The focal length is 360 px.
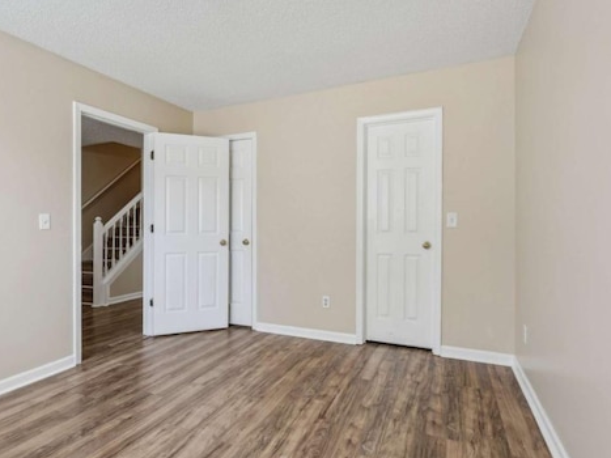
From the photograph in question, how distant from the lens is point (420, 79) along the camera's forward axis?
3.19 m

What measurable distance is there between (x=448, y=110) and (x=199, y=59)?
6.82 feet

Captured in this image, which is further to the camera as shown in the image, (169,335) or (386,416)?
(169,335)

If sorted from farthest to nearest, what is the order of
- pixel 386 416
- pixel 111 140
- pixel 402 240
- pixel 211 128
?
1. pixel 111 140
2. pixel 211 128
3. pixel 402 240
4. pixel 386 416

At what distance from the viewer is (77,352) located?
271 cm

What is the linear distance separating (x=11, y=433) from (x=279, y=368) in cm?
167

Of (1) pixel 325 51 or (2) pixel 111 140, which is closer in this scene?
(1) pixel 325 51

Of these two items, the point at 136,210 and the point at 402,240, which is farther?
the point at 136,210

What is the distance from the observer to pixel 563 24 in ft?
5.66

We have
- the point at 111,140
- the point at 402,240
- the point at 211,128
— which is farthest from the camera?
the point at 111,140

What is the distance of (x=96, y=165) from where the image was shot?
6777mm

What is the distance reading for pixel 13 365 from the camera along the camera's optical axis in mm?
2290

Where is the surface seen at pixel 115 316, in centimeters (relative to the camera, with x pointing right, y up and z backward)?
(-240, -110, -429)

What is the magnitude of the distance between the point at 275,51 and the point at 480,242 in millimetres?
2207

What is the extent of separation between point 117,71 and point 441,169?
9.41ft

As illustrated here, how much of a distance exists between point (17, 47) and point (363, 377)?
11.1 feet

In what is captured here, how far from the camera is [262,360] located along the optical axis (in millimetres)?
2889

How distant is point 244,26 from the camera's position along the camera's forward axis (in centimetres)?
237

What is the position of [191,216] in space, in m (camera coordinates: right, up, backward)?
(-1.20, 0.13, -3.64)

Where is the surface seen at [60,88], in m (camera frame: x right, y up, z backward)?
(-1.89, 1.08, -2.65)

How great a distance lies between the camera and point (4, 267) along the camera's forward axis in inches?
89.4

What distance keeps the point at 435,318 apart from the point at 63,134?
3.36 m

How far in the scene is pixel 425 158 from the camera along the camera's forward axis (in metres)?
3.24
